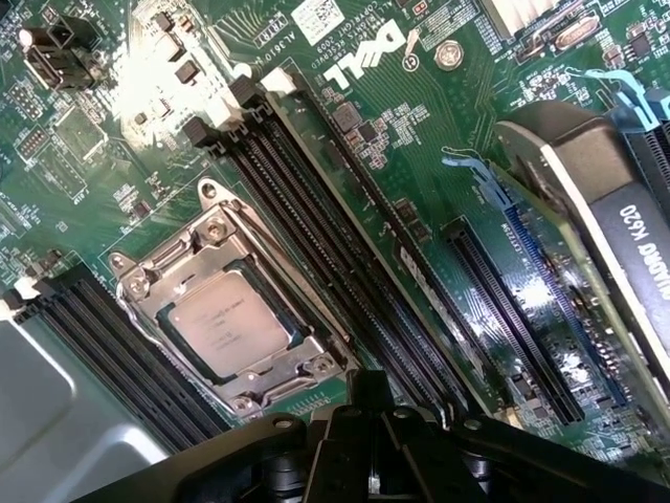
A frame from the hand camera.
* **which farther the spot at pixel (286, 431) or the spot at pixel (526, 55):** spot at pixel (526, 55)
* **sensor-to-spot at pixel (597, 61) distance (meters):** 0.118
* **distance to the spot at pixel (24, 285) minus distance to the spot at pixel (512, 117) (meters):** 0.074
* **the spot at pixel (243, 475) camera depth (meters):** 0.090
* **depth reading for the spot at pixel (412, 453) (meters):** 0.086
